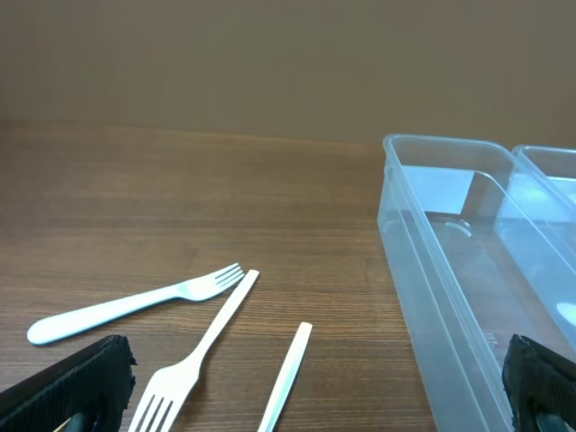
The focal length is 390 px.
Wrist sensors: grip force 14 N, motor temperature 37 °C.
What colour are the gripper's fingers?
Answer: The gripper's fingers are black.
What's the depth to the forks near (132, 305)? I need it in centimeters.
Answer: 31.6 centimetres
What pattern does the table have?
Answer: Wood grain
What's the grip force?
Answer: The grip force is 14 N.
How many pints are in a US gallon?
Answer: There are 8 pints in a US gallon.
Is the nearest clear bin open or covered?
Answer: It is open at the top.
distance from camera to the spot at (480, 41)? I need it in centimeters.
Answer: 52.5 centimetres
